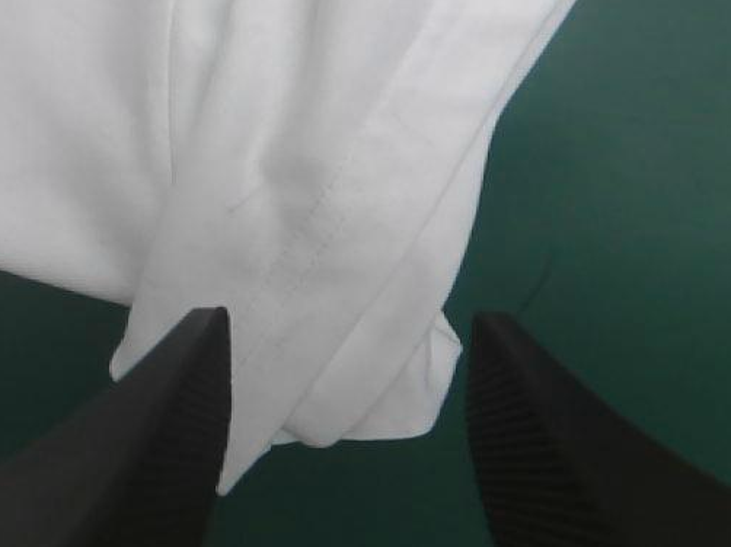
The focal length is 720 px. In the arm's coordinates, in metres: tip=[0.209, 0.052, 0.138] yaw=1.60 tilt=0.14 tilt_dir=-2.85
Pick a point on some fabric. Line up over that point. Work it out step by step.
Fabric: pixel (178, 86)
Spot straight below the gripper: (354, 256)
Gap right in the picture ≈ -0.044 m
Gap up in the picture ≈ 0.038 m
Picture right, in the arm's axes = (cos(yaw), sin(yaw)) = (cos(1.60), sin(1.60)) = (-0.029, 1.000)
Picture up, in the arm's axes = (-sin(yaw), cos(yaw)) = (-1.000, -0.029)
Move = gap right × picture right + gap up × picture up = -0.044 × (-0.029, 1.000) + 0.038 × (-1.000, -0.029) = (-0.037, -0.045) m
Goal = tip + move = (0.209, 0.052) + (-0.037, -0.045) = (0.172, 0.007) m
Distance to move = √((-0.037)² + (-0.045)²) = 0.058 m
Already lined up (within 0.02 m)? 0.058 ≥ 0.02, so no
